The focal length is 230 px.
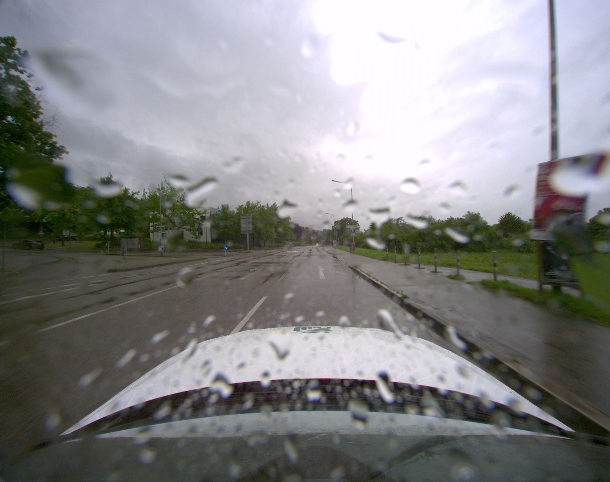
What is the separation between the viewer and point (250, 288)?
24.7ft

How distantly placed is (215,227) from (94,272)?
1483 inches

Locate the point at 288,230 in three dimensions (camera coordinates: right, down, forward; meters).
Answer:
(-7.31, -3.32, 79.64)

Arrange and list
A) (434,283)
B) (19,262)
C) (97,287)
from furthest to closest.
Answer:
(19,262), (97,287), (434,283)

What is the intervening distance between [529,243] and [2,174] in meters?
76.5

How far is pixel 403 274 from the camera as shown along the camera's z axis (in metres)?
8.90

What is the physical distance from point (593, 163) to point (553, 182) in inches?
22.5

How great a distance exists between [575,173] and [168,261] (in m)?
21.8

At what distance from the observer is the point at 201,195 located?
44.8 metres

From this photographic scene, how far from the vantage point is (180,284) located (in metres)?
8.39

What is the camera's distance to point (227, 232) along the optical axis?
48.4m

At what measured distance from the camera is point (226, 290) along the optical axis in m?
7.36

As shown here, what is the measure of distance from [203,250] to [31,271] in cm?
2963

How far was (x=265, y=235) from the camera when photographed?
179ft

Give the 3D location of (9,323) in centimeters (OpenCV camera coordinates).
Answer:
(-587, 162, 447)

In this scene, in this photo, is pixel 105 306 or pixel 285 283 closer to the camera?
pixel 105 306

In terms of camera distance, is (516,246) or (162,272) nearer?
(162,272)

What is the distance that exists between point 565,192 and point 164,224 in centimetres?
4987

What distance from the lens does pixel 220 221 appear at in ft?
160

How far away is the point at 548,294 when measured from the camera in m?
4.59

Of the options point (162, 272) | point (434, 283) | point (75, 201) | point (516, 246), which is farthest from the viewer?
point (516, 246)

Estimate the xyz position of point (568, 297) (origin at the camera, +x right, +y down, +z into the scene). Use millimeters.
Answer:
(4836, 1067, 4258)

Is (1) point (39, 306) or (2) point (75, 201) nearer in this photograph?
(1) point (39, 306)
